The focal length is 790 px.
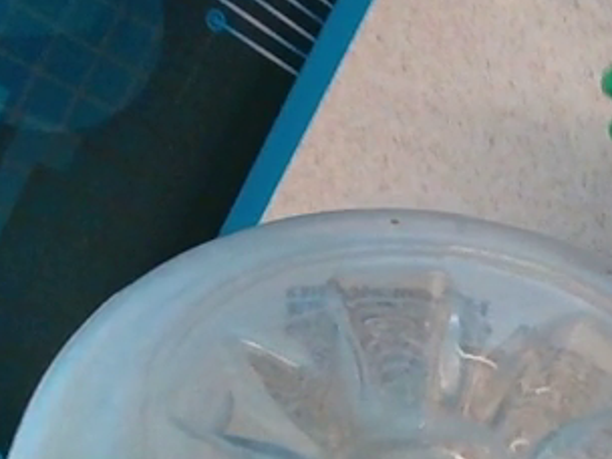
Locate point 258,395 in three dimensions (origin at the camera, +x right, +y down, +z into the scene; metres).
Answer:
(-0.005, 0.017, 0.080)

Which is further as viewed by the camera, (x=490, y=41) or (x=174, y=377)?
(x=490, y=41)

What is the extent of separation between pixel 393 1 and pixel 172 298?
625 millimetres

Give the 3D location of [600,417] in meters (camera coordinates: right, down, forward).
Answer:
(0.030, 0.019, 0.076)

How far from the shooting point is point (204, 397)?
0.078 metres

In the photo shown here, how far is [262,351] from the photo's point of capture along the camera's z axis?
84 millimetres

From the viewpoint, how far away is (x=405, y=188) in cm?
56.2

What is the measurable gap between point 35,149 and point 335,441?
63.5 centimetres

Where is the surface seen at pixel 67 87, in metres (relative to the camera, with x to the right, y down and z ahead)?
(-0.189, -0.114, 0.667)

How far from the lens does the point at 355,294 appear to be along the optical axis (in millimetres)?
90

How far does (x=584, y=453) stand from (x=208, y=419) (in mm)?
36

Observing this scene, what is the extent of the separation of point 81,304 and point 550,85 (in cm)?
44.6

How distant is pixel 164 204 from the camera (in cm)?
73.1

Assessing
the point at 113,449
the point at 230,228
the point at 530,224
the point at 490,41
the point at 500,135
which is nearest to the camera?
the point at 113,449

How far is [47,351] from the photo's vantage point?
713mm

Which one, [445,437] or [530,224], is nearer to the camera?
[445,437]

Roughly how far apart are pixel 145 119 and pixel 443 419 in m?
0.653

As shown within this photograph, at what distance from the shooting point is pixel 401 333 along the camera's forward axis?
3.43 inches

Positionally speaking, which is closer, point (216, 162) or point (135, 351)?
point (135, 351)

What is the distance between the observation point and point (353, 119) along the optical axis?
0.648 meters

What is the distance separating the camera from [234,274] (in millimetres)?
91

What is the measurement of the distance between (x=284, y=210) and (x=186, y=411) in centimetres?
60.0

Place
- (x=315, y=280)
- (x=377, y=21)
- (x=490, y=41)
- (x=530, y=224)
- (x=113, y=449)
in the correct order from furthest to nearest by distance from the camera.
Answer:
(x=377, y=21) → (x=490, y=41) → (x=530, y=224) → (x=315, y=280) → (x=113, y=449)
